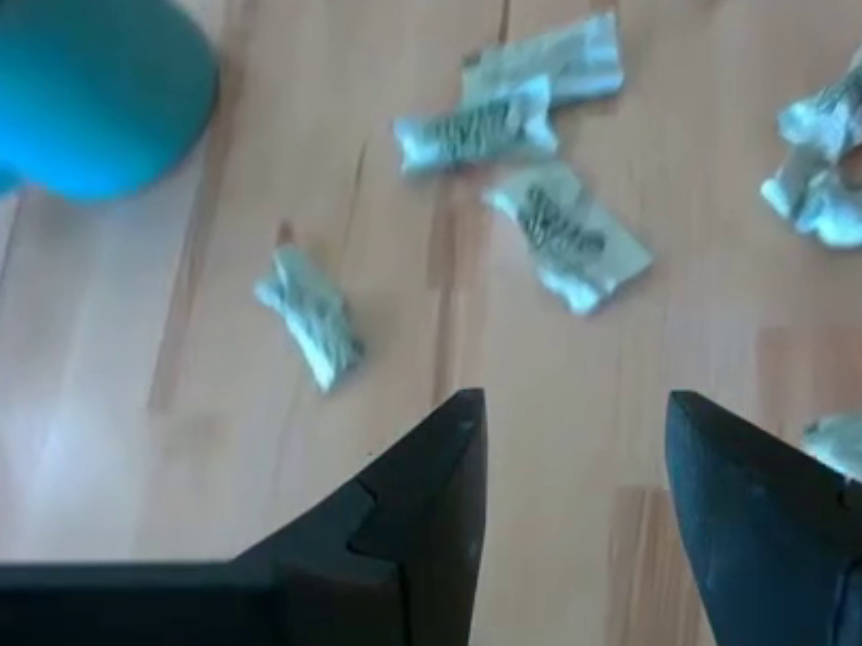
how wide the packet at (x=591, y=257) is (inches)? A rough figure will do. Close to 1 inch.
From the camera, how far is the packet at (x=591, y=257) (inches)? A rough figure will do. Around 9 inches.
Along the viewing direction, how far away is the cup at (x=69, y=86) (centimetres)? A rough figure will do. Close to 24 centimetres.
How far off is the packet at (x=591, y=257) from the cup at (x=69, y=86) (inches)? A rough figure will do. The distance is about 8 inches.
